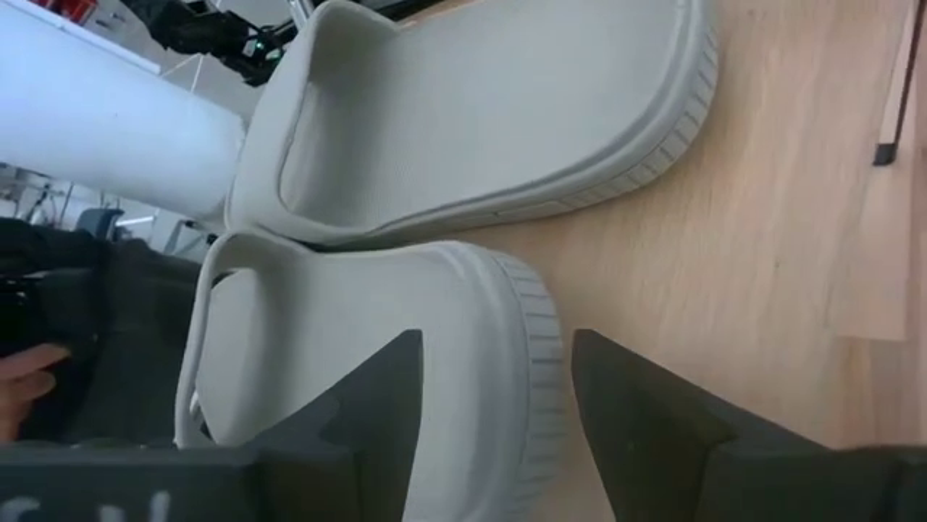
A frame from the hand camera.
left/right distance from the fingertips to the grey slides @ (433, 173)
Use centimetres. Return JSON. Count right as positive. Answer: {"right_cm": -2}
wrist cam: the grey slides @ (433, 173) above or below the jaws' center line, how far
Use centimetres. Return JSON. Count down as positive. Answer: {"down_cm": -3}
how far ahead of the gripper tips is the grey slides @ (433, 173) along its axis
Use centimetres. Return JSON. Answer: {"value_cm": 7}
